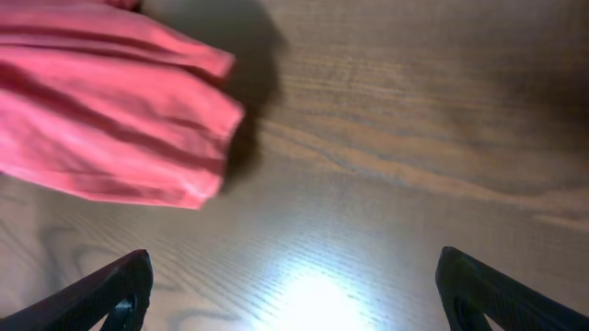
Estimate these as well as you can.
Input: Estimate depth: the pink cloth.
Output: Approximately 264 mm
